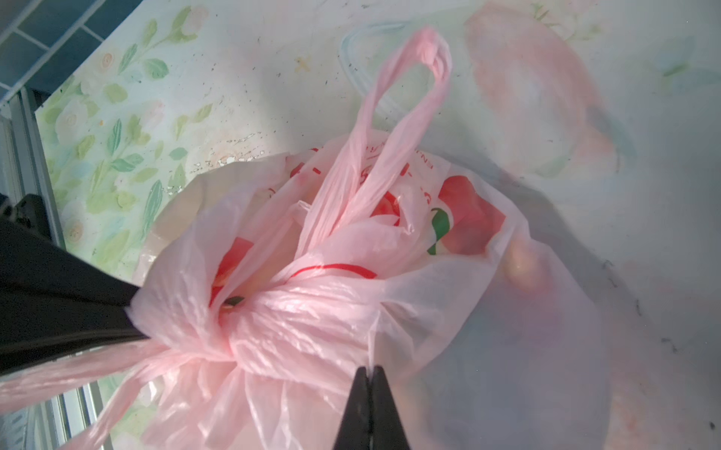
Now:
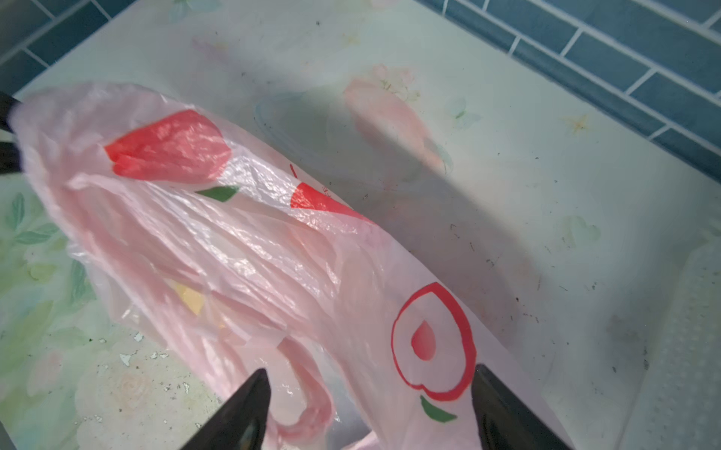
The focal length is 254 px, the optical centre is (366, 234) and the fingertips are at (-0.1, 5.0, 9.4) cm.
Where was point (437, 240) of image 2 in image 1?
[573, 280]
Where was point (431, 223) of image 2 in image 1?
[568, 250]
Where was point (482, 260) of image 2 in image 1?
[652, 337]
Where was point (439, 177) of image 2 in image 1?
[603, 178]
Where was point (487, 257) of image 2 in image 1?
[664, 335]
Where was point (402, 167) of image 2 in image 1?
[538, 150]
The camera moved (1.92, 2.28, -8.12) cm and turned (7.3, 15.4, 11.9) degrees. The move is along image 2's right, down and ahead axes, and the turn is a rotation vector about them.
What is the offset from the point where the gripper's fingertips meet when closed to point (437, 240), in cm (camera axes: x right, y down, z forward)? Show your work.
In image 1: (573, 280)
Lens distortion: small
Without the rotation = (573, 280) rotated by (-7.3, -15.4, -11.9) degrees = (488, 272)
Shift in x = 488 - 437 = 51 px
Pixels from centre = 488 - 366 = 122 px
Depth = (focal length × move right - pixels from centre × move ahead) / shift = (254 × 1.92 - 122 × (-8.12)) / 51 = (487.68 - (-990.64)) / 51 = 1478.32 / 51 = 29.0 cm
Right of the camera = (x - centre x) × depth / focal length = (437 - 366) × 29.0 / 254 = 8.1 cm
Down from the camera = (y - centre y) × depth / focal length = (240 - 234) × 29.0 / 254 = 0.7 cm
From the fingertips = (right, down, depth) - fingertips = (8.1, 0.7, 29.0) - (-0.1, 5.0, 9.4) = (8.2, -4.3, 19.6) cm
Would closing now pinch that exact spot? no
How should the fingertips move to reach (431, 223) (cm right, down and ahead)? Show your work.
In image 1: (568, 250)
Lens distortion: small
Without the rotation = (568, 250) rotated by (-7.3, -15.4, -11.9) degrees = (478, 248)
Shift in x = 478 - 431 = 47 px
Pixels from centre = 478 - 366 = 112 px
Depth = (focal length × move right - pixels from centre × move ahead) / shift = (254 × 1.92 - 112 × (-8.12)) / 47 = (487.68 - (-909.44)) / 47 = 1397.12 / 47 = 29.7 cm
Right of the camera = (x - centre x) × depth / focal length = (431 - 366) × 29.7 / 254 = 7.6 cm
Down from the camera = (y - centre y) × depth / focal length = (223 - 234) × 29.7 / 254 = -1.3 cm
From the fingertips = (right, down, depth) - fingertips = (7.6, -1.3, 29.7) - (-0.1, 5.0, 9.4) = (7.7, -6.3, 20.3) cm
Would closing now pinch that exact spot? no
